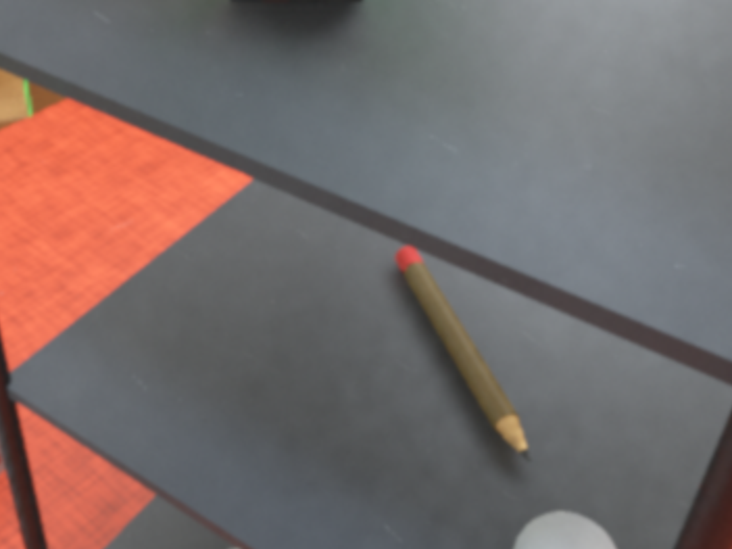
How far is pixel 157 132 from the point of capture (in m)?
0.302

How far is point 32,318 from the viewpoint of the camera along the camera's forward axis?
0.785 meters

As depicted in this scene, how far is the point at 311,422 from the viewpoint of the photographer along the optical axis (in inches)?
18.37

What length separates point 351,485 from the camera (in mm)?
442
